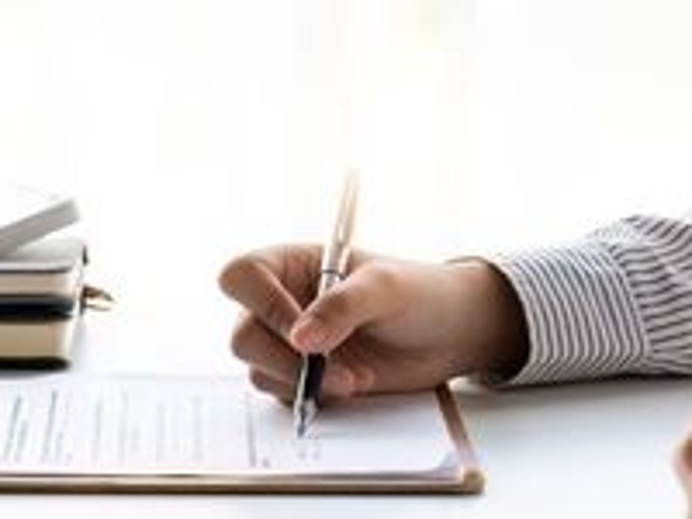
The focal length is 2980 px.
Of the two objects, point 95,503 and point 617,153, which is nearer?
point 95,503

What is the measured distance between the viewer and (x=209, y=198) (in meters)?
3.20

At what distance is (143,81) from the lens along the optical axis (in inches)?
124

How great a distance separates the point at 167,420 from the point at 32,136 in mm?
1606

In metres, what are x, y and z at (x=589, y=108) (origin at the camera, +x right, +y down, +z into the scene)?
(0.26, -0.16, 3.22)

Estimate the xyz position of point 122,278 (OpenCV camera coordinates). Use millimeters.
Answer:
(-237, 20, 3160)

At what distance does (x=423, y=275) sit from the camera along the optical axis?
1646 mm

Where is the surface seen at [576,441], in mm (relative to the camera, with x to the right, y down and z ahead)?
(121, 96, 1571)

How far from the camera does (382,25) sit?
312cm

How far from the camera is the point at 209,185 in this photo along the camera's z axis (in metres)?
3.19

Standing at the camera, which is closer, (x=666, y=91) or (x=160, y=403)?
(x=160, y=403)

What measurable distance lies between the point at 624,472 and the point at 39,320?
1.19 feet

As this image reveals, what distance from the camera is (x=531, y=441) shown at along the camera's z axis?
157 cm

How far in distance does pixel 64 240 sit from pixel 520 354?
28 centimetres

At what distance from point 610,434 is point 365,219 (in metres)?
1.57

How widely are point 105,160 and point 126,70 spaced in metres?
0.10

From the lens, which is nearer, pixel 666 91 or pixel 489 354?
pixel 489 354

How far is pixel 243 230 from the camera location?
319 cm

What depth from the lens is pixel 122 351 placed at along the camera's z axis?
1.74m

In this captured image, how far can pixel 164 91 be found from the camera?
3164 mm

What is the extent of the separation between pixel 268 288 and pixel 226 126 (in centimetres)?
158
